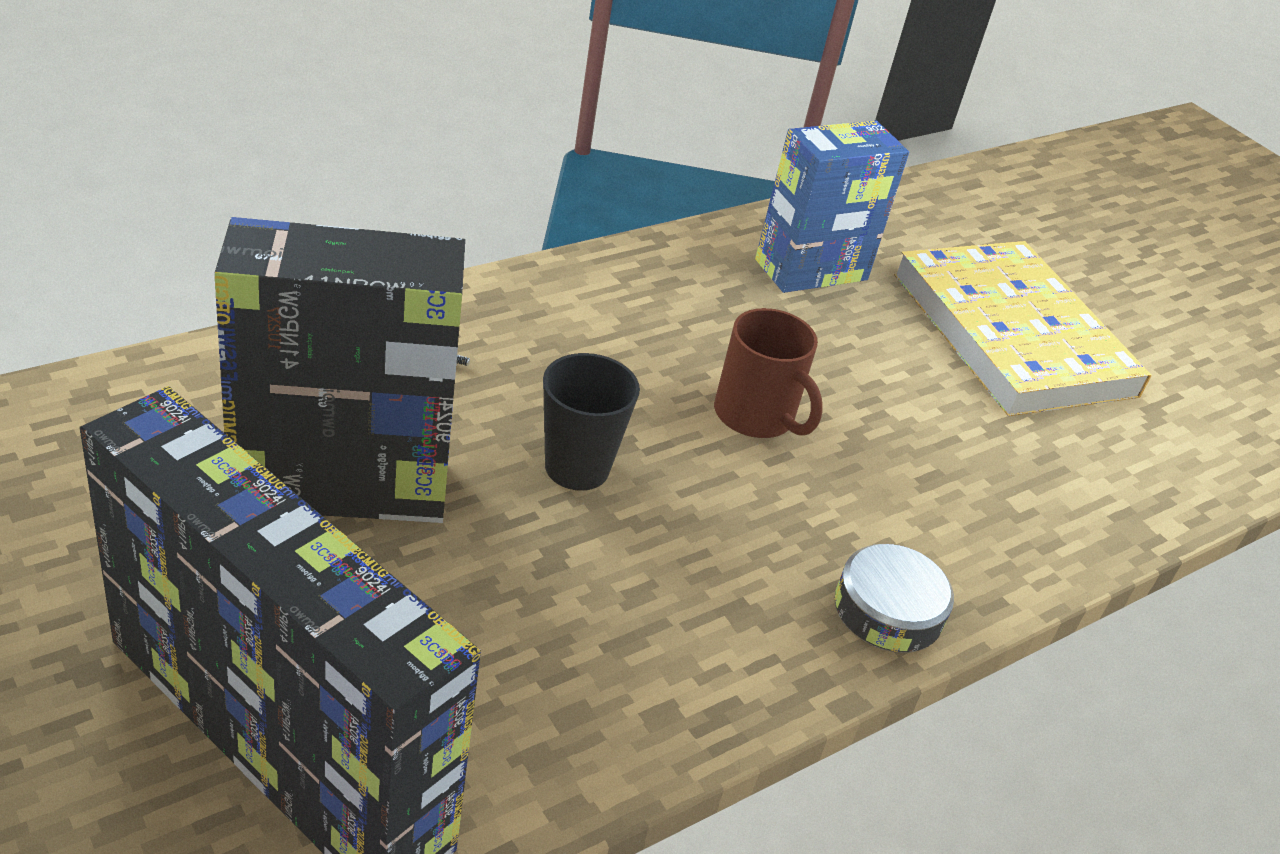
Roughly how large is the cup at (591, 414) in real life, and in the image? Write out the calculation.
Physical span ≈ 10.7 cm
Edges: (591, 353), (591, 488)
Apparent span = 488 − 353 = 135 px
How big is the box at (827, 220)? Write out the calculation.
Physical span ≈ 16.4 cm
Edges: (810, 288), (852, 123)
Apparent span = √((852 − 810)² + (288 − 123)²) = 170 px
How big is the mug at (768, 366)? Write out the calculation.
Physical span ≈ 11.1 cm
Edges: (768, 308), (768, 437)
Apparent span = 437 − 308 = 129 px
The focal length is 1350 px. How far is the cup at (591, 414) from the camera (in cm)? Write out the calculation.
Depth = focal length × physical span / apparent span = 1350 × 10.7 / 135 = 107.0 cm
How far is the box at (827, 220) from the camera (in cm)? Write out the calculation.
Depth = focal length × physical span / apparent span = 1350 × 16.4 / 170 = 130.2 cm
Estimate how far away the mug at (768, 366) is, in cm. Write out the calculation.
Depth = focal length × physical span / apparent span = 1350 × 11.1 / 129 = 116.2 cm
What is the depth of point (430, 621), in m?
0.711
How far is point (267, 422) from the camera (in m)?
0.955
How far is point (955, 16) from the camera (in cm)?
337.3
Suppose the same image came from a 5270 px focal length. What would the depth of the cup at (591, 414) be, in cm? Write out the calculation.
Depth = focal length × physical span / apparent span = 5270 × 10.7 / 135 = 417.7 cm
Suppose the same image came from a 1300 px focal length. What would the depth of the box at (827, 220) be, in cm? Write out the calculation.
Depth = focal length × physical span / apparent span = 1300 × 16.4 / 170 = 125.4 cm
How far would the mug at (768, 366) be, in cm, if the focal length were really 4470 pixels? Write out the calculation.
Depth = focal length × physical span / apparent span = 4470 × 11.1 / 129 = 384.6 cm
